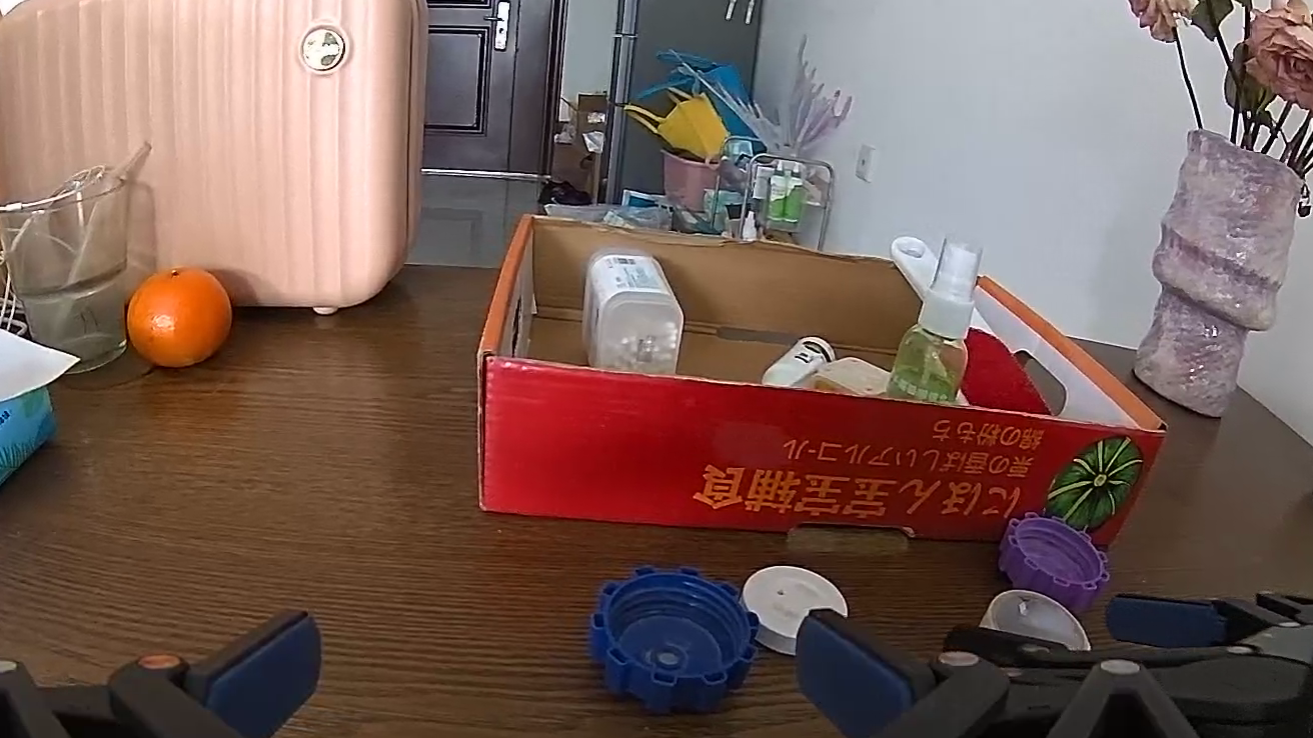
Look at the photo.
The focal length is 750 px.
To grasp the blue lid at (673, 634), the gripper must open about 51 mm.
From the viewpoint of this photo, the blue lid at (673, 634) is 235 mm away.
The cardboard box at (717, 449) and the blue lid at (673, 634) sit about 77 mm from each other.
